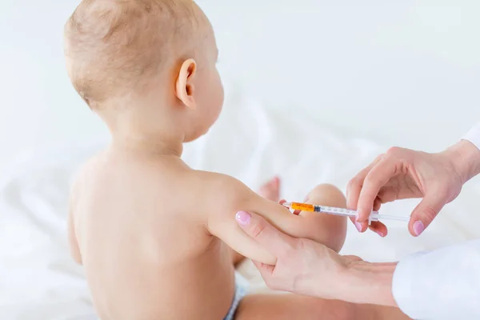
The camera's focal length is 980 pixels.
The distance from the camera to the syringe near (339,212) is 101 centimetres.
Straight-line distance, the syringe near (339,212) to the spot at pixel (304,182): 37 centimetres.
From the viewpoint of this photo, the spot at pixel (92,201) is 99 centimetres away.
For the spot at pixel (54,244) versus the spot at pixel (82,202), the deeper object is the spot at pixel (54,244).
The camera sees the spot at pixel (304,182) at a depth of 138 centimetres.
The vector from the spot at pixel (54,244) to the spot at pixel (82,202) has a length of 26 centimetres.
